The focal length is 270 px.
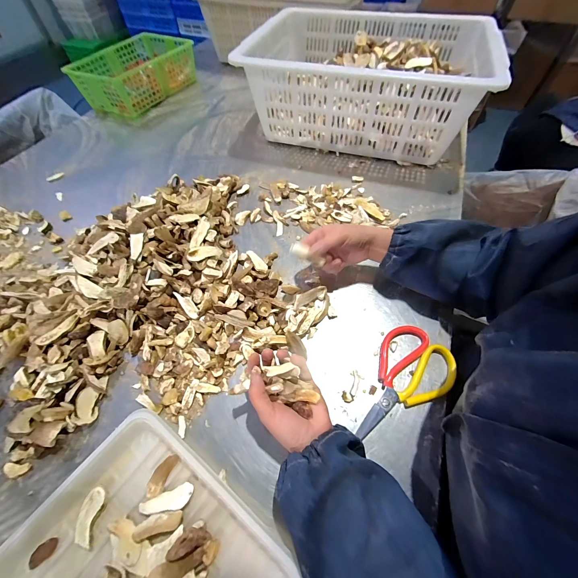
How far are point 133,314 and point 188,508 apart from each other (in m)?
0.261

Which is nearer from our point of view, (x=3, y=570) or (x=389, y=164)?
(x=3, y=570)

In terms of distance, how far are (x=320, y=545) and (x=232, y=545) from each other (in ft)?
0.341

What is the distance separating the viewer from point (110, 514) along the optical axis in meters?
0.296

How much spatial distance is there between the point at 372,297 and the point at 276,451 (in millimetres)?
272

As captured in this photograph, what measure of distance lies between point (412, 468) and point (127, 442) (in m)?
0.349

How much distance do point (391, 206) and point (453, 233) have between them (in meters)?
0.209

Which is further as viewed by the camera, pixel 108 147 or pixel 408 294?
pixel 108 147

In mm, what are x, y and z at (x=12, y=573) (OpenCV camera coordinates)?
(-269, 277, 260)

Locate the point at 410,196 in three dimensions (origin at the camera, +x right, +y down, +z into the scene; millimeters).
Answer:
(263, -200, 576)

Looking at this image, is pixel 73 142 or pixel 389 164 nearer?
pixel 389 164

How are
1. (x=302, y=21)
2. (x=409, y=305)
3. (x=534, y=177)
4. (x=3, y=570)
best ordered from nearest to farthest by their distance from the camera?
1. (x=3, y=570)
2. (x=409, y=305)
3. (x=534, y=177)
4. (x=302, y=21)

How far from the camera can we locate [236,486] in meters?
0.313

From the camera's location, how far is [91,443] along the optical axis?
0.340m

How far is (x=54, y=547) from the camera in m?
0.279

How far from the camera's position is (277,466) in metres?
0.322

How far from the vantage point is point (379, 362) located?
1.261ft

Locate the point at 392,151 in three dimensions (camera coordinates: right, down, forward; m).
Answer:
(0.245, -0.324, 0.631)

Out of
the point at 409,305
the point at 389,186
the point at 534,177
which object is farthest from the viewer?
the point at 534,177

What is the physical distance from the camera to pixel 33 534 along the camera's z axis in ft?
0.907

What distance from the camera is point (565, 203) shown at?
2.101ft

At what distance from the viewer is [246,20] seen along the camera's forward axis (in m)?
0.922

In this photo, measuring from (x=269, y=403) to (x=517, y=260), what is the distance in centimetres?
33.8
